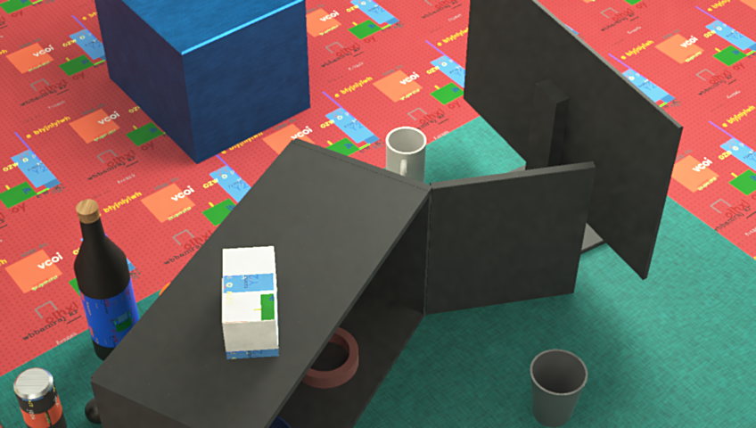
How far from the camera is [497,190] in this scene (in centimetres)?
176.8

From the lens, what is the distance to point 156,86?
10.428 feet

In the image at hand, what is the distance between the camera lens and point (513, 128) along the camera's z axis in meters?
2.078

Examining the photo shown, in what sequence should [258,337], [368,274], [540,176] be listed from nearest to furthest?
[258,337], [368,274], [540,176]

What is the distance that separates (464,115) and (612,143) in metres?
1.532

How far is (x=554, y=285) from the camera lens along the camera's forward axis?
1.948 meters

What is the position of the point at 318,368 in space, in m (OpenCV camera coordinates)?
(-0.090, 0.234, 1.851)

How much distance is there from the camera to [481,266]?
1880 mm

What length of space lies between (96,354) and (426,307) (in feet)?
1.690

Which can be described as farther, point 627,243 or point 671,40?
point 671,40

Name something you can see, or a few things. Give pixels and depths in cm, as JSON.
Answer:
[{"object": "monitor", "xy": [573, 119], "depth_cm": 189.8}, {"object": "mug", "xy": [406, 152], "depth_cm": 207.1}]

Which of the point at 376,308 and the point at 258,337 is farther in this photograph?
the point at 376,308

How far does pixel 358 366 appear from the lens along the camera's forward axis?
1.855 meters

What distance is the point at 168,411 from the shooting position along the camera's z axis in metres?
1.469

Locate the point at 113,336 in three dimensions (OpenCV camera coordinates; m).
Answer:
(-0.394, 0.183, 1.825)

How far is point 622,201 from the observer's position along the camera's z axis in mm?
1863

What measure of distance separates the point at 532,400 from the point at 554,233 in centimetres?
25.8

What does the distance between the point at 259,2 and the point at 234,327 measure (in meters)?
1.746
